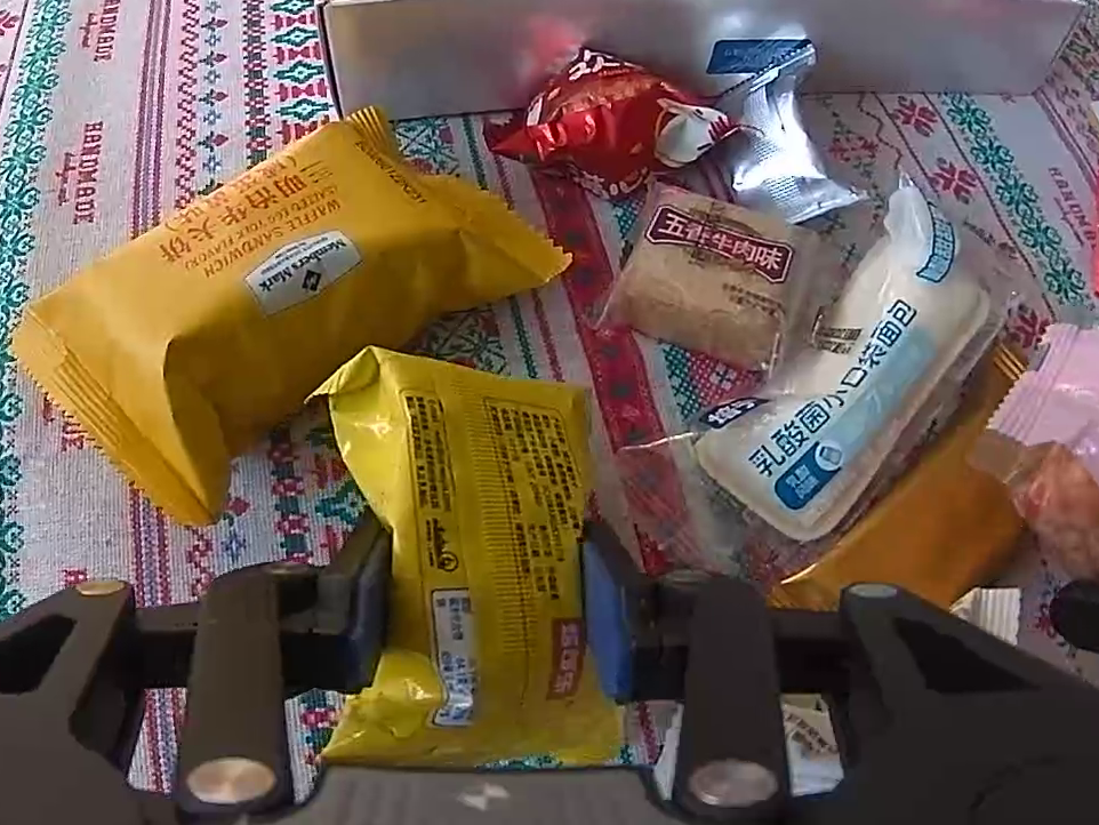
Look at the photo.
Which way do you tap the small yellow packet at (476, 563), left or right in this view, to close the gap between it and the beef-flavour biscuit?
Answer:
right
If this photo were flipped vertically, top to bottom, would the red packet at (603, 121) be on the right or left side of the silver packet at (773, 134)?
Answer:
left
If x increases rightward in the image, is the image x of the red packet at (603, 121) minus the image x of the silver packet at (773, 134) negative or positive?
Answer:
negative
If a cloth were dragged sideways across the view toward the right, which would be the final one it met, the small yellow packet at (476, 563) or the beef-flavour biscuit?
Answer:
the beef-flavour biscuit
